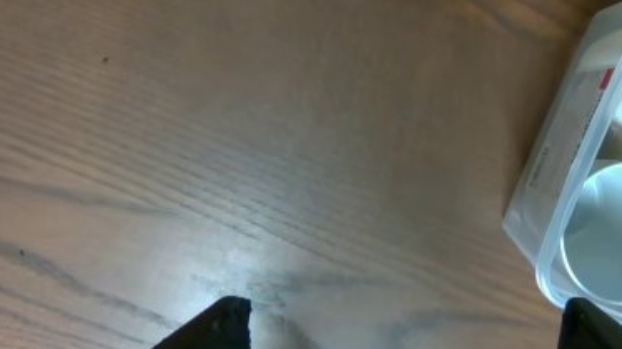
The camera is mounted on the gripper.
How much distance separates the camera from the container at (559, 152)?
Approx. 28 centimeters
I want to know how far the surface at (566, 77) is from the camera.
Approx. 33 centimeters
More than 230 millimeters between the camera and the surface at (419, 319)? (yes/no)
Yes
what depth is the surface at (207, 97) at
Approx. 35 centimeters
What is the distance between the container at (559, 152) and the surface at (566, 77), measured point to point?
Approx. 7 centimeters
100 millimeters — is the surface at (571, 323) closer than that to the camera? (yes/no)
Yes
